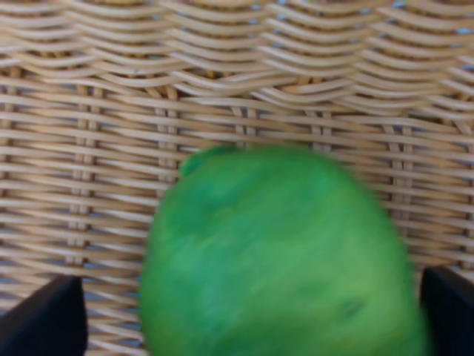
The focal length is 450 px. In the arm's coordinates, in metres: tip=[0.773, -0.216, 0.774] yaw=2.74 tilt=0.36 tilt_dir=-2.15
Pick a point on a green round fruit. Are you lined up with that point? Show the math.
Green round fruit: at (281, 252)
Going straight down, the gripper lands at: (253, 295)
Error right in the picture ≈ 0.003 m
Error up in the picture ≈ 0.016 m
Picture right, in the arm's axes = (cos(yaw), sin(yaw)) = (cos(2.74), sin(2.74)) = (-0.920, 0.391)
Picture up, in the arm's axes = (-sin(yaw), cos(yaw)) = (-0.391, -0.920)
Move = error right × picture right + error up × picture up = 0.003 × (-0.920, 0.391) + 0.016 × (-0.391, -0.920) = (-0.009, -0.014) m
Target = tip + move = (0.773, -0.216) + (-0.009, -0.014) = (0.764, -0.230) m
Distance to move = √((-0.009)² + (-0.014)²) = 0.017 m
Lined up (within 0.02 m)? 0.017 < 0.02, so yes
